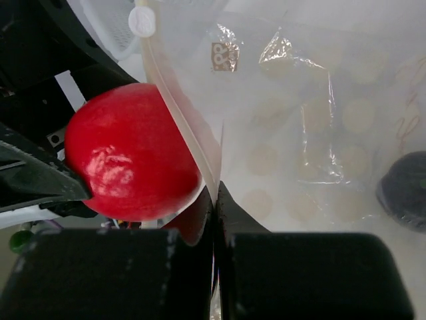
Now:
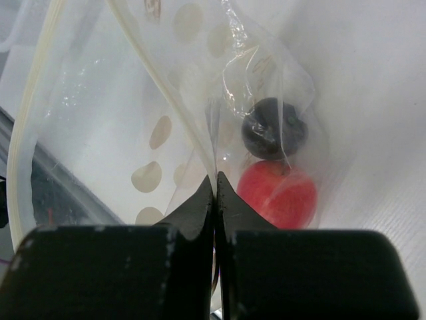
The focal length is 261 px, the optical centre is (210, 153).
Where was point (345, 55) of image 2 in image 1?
out of view
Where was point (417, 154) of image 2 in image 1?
out of view
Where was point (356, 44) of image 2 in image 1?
out of view
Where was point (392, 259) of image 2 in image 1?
on the gripper
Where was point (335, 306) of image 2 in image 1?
on the gripper
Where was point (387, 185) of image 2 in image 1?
out of view
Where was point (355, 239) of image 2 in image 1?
on the gripper
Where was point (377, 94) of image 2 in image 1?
out of view
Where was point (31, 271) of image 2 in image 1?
on the gripper
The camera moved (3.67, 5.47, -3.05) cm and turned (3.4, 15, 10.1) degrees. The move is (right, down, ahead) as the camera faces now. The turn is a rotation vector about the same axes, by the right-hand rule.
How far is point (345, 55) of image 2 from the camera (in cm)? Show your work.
In image 1: out of view, so can't triangulate
Estimated depth ≈ 25.5 cm
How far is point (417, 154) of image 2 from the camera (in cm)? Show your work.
In image 1: out of view, so can't triangulate
Estimated depth ≈ 23.0 cm
